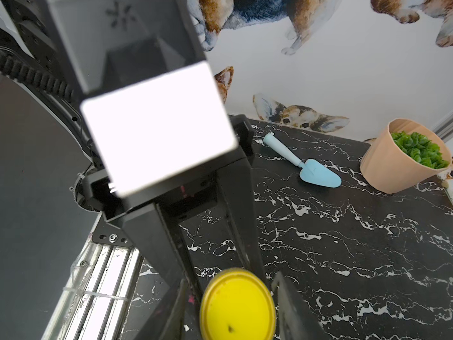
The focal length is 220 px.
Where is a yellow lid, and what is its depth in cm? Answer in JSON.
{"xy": [238, 308], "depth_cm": 9.1}
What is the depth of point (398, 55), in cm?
47.3
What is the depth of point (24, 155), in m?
0.42
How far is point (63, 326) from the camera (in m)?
0.29
